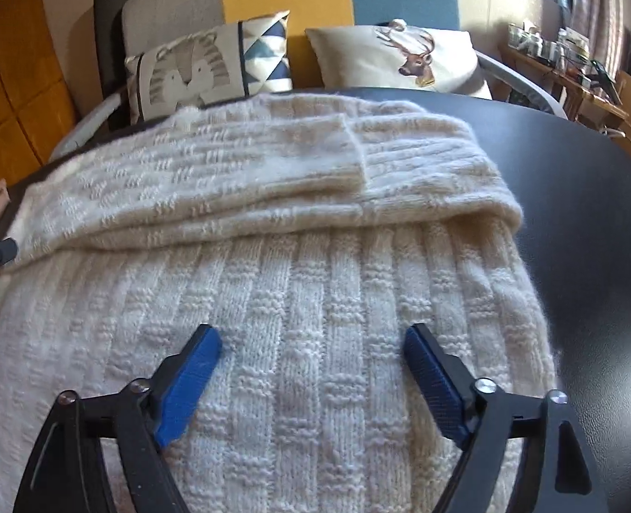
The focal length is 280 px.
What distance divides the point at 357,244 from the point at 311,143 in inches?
3.07

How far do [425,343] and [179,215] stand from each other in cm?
13.6

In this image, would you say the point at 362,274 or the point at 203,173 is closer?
the point at 362,274

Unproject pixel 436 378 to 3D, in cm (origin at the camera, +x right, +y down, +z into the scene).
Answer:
(3.9, 3.9, 8.0)

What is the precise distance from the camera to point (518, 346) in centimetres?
9.8

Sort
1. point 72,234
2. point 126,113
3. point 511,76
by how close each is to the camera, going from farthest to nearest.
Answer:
point 126,113 → point 511,76 → point 72,234

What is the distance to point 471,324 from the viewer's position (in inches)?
4.31

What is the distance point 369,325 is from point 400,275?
1.20 inches

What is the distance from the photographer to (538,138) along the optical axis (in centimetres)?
24.1

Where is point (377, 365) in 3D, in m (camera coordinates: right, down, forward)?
(0.024, 0.043, 0.103)

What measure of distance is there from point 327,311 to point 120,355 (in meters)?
0.104

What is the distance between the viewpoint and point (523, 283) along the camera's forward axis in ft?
0.378

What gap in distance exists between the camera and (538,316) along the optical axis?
0.103 metres

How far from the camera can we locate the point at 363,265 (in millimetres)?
135

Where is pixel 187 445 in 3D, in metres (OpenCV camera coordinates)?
(-0.050, 0.074, 0.084)

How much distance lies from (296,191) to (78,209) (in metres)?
0.166

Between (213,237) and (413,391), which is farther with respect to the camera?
(213,237)

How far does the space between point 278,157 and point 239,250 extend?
2.55 inches

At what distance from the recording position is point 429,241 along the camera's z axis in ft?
0.462

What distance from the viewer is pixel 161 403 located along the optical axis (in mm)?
64

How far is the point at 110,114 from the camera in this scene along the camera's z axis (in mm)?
620

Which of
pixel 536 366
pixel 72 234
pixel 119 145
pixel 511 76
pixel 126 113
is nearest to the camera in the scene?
pixel 536 366
